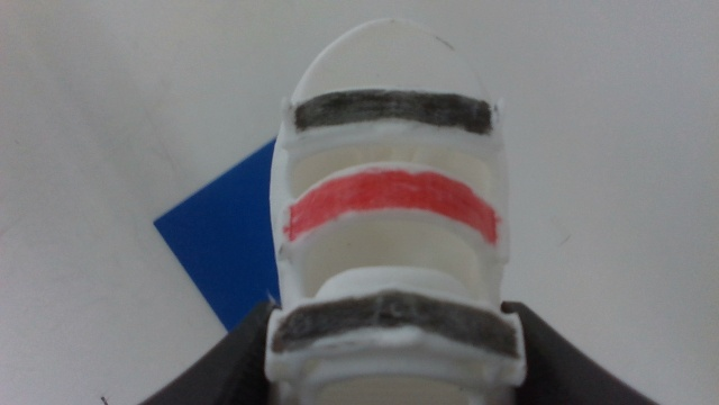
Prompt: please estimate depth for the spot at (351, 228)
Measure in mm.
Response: approx. 108 mm

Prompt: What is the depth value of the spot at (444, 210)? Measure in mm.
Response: approx. 112 mm

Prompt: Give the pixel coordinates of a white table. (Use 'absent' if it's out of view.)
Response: (101, 134)

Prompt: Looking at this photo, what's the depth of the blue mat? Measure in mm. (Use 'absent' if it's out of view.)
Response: approx. 278 mm

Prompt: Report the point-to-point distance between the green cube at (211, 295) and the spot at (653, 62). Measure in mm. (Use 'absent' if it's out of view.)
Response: absent

